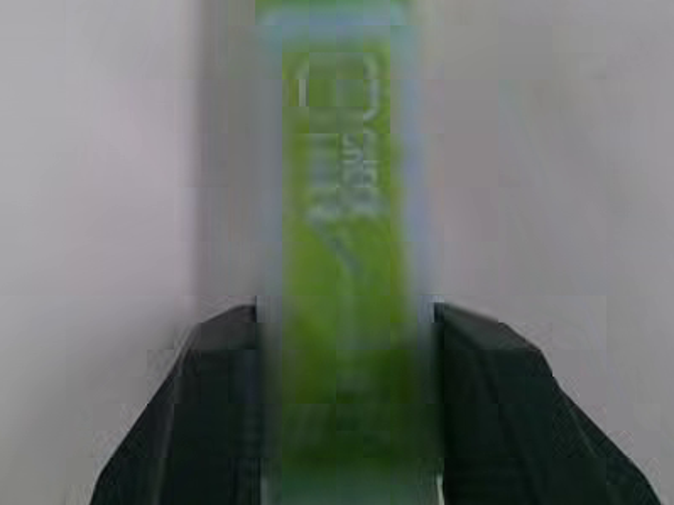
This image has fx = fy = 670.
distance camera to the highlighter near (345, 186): 8.9 cm
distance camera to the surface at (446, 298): 10.3 cm
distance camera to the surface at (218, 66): 12.0 cm
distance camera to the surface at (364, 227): 8.8 cm
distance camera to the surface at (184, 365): 7.2 cm
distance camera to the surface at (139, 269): 10.7 cm
